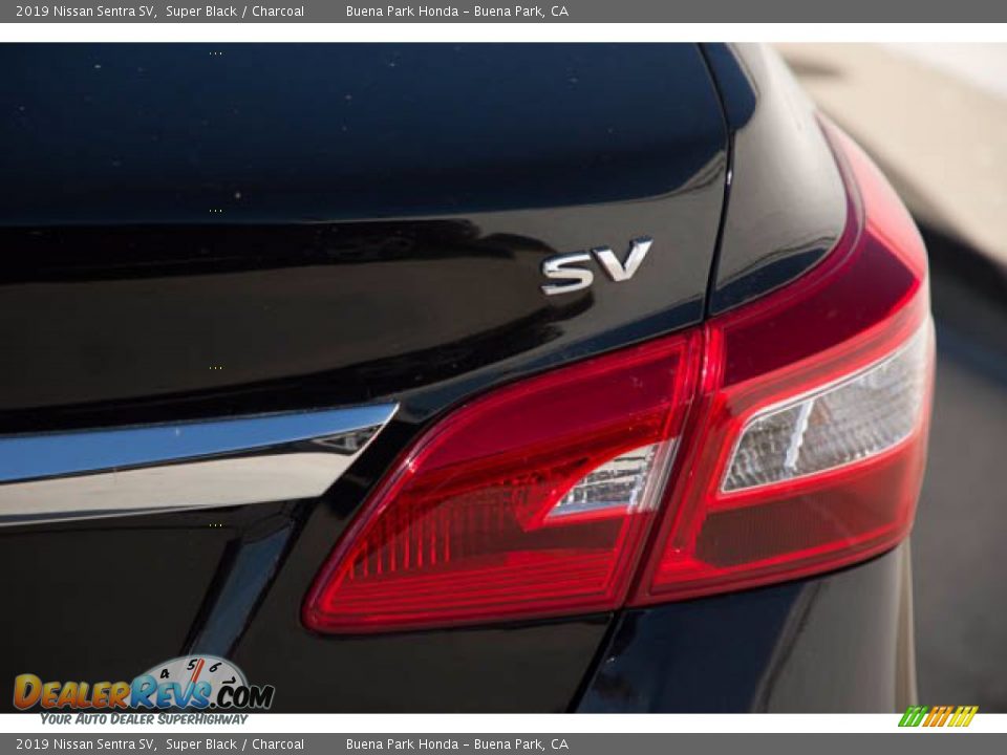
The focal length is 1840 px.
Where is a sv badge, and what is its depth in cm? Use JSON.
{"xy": [584, 275], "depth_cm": 116.1}
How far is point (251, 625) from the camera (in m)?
1.192
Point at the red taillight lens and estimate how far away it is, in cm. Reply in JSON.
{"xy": [615, 434], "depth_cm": 119.4}
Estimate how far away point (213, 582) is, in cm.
117.9
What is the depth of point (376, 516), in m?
1.188
